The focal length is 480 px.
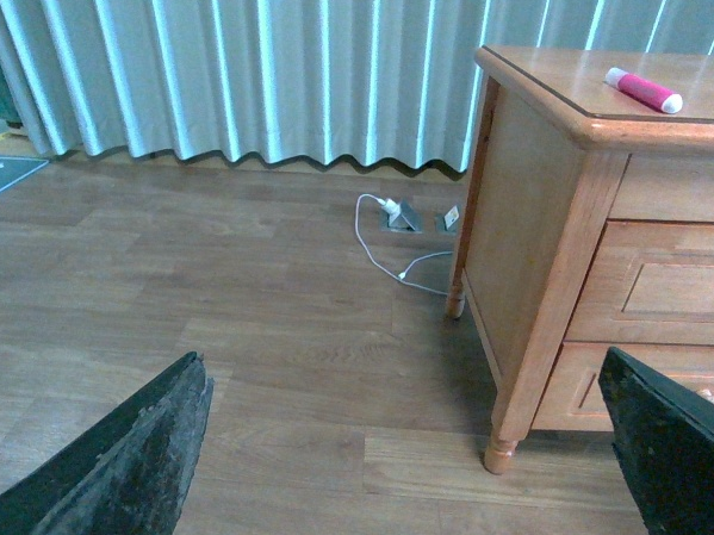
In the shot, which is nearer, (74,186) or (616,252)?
(616,252)

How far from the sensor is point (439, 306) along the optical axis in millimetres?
1040

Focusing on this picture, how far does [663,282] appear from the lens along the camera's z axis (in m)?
0.489

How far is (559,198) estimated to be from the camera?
1.506 ft

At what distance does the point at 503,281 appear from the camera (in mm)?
647

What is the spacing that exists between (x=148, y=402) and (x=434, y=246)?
3.987 feet

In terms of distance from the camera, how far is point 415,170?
172.8 centimetres

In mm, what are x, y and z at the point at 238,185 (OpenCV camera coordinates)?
(-393, -273, 1583)

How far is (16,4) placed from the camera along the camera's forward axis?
1398 millimetres

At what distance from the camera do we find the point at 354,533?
0.609 metres

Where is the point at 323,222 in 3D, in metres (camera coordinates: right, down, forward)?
(-0.096, -0.130, 1.370)

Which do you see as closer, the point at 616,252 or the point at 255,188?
the point at 616,252

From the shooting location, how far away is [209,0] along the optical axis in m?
1.367

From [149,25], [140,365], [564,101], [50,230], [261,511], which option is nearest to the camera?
[564,101]

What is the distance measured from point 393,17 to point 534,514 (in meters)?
1.332

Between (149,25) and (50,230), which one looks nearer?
(50,230)

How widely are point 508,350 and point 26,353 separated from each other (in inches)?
33.96

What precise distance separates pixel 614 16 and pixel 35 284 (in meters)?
1.684

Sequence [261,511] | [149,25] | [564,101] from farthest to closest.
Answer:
[149,25]
[261,511]
[564,101]

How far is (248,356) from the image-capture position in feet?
2.928

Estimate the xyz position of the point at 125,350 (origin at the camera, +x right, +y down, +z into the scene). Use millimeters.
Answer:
(-441, 159, 895)

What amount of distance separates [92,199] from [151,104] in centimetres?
38.5

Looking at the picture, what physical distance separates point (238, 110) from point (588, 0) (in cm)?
108.9
